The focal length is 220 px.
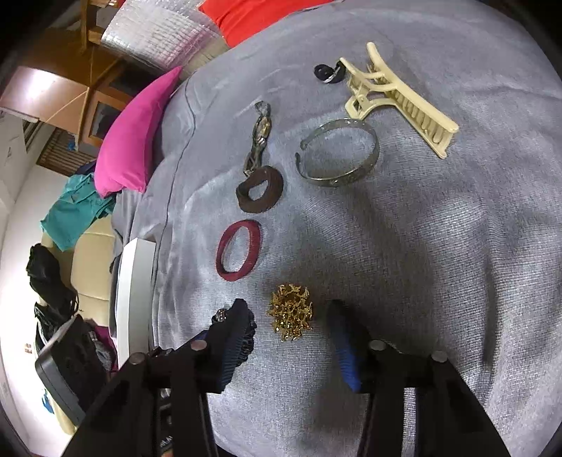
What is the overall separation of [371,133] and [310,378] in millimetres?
175

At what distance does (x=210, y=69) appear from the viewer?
408 mm

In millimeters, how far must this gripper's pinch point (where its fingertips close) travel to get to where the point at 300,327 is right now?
17

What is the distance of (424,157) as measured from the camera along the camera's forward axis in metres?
0.109

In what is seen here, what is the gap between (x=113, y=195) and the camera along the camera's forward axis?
0.647 meters

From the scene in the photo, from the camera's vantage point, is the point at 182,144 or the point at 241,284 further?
the point at 182,144

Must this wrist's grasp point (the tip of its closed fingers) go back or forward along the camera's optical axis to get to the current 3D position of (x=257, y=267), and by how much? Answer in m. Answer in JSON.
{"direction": "forward", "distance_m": 0.043}

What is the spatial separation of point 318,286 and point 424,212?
80mm

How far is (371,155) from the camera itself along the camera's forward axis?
127mm

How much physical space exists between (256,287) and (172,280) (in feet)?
0.582

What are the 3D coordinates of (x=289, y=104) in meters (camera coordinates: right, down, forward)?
(0.005, -0.157, 0.200)

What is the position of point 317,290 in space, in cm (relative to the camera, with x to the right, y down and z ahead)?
(2.0, 2.7, 13.5)

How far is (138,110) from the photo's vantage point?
0.405m

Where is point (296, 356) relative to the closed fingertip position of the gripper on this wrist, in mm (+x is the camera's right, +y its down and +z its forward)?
(7, 37, 3)

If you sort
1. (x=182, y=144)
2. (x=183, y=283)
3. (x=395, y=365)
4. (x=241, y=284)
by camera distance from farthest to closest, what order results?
(x=182, y=144)
(x=183, y=283)
(x=241, y=284)
(x=395, y=365)

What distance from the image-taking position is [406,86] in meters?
0.097

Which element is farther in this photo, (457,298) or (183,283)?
(183,283)

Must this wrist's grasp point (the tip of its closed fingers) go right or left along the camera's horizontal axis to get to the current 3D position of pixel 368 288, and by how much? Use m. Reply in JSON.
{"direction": "right", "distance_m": 0.046}

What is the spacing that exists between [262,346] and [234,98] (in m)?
0.384

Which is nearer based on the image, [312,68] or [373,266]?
[373,266]

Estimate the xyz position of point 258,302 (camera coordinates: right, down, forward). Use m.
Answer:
(-0.021, 0.043, 0.164)

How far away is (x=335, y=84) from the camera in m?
0.166

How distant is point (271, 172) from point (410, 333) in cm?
16.0

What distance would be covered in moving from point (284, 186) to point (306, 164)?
2.5 centimetres

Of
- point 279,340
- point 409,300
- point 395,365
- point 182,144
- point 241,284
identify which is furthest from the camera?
point 182,144

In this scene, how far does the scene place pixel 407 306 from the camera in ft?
0.323

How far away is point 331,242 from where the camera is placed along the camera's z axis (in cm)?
13.7
